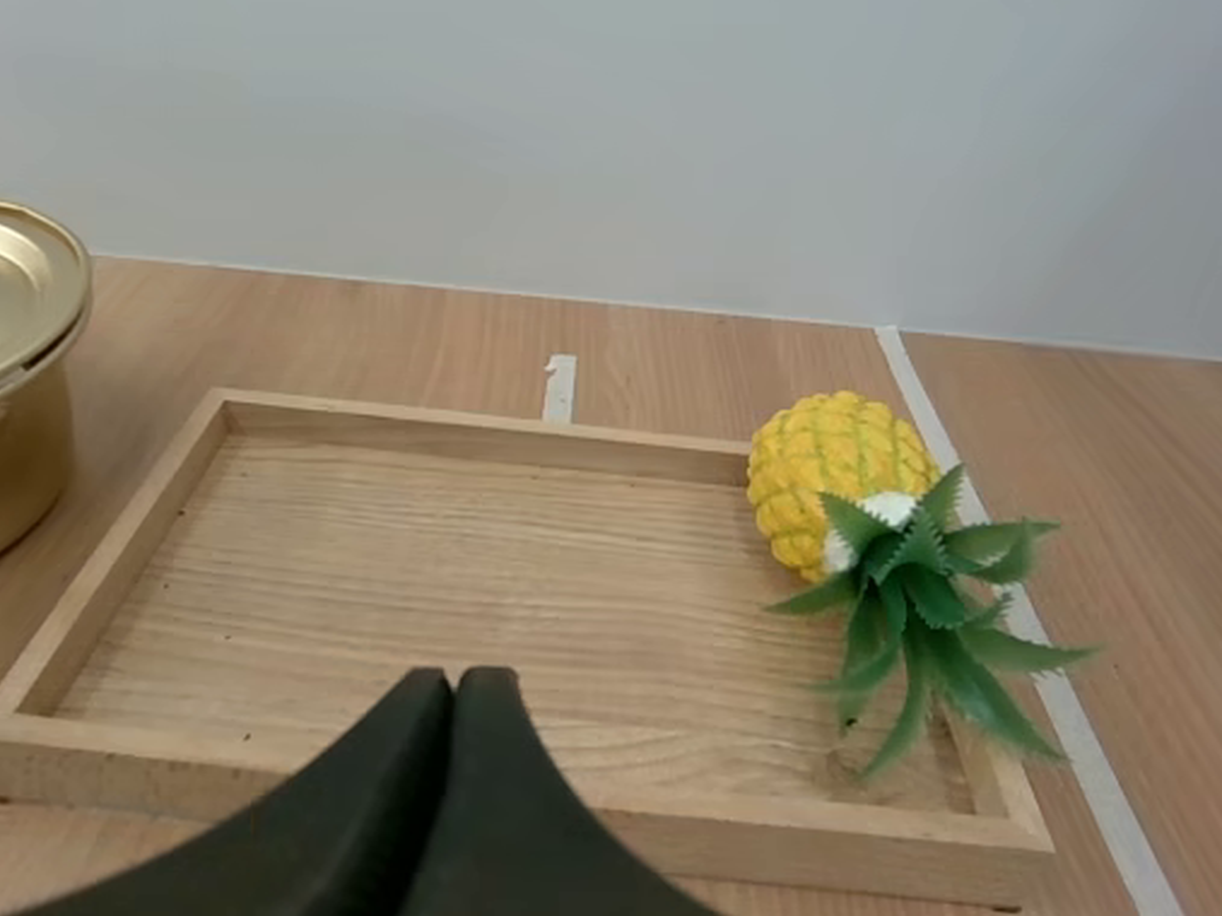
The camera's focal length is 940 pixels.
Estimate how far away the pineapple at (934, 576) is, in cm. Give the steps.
True size ≈ 6.2 cm
Endpoints: (806, 614), (1031, 549)
Apparent size = √((1031 − 806)² + (614 − 549)²) = 234 px
Distance from the camera = focal length × true size / apparent size = 940 × 6.2 / 234 = 24.9 cm
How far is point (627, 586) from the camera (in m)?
0.302
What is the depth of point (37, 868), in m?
0.220
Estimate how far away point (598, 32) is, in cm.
40.6
